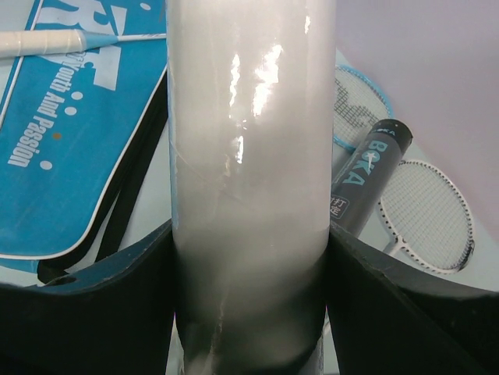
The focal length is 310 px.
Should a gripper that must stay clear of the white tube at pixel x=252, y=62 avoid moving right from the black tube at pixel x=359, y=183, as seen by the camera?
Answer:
No.
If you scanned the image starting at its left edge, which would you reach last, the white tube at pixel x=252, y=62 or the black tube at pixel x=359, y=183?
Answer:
The black tube.
